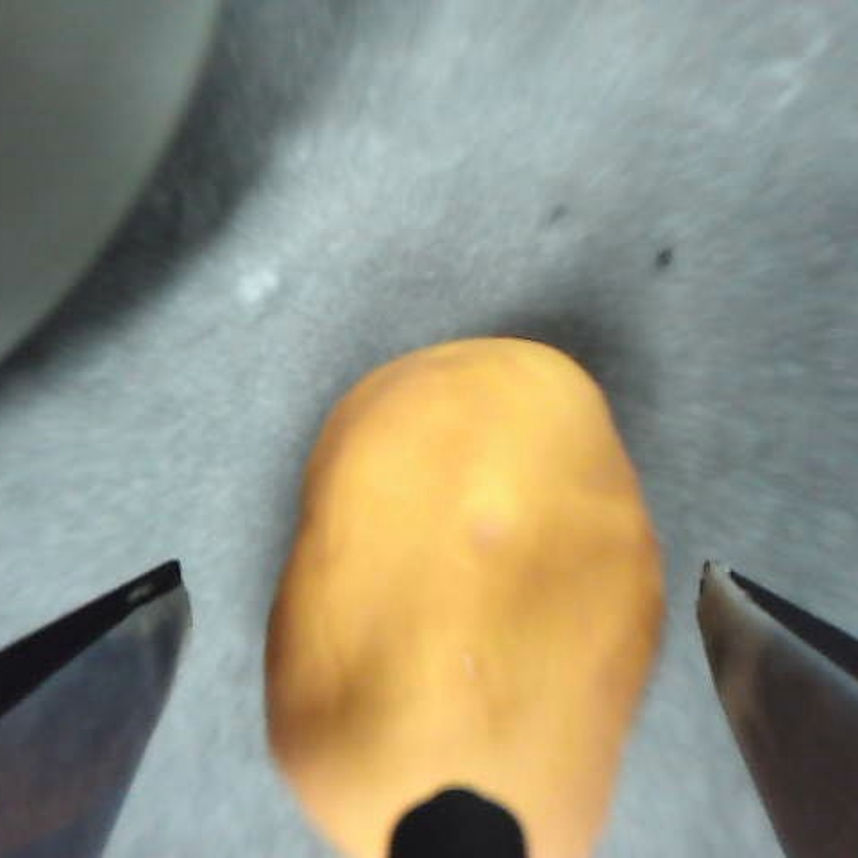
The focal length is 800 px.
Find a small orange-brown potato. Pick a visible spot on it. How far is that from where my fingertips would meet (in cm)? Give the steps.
Where the fingertips would meet: pixel (444, 581), depth ≈ 13.4 cm
Small orange-brown potato: pixel (463, 630), depth ≈ 10.4 cm
Ahead = object depth - fingertip depth = 10.4 - 13.4 = -3.0 cm
Right of the fingertips ≈ 0.3 cm
Down from the fingertips ≈ 0.0 cm
Straight-line distance = √(ahead² + right² + down²) = √((-3.0)² + 0.3² + 0.0²) = 3.0 cm
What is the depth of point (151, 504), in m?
0.170
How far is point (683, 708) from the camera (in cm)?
16.5
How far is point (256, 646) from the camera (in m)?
0.167
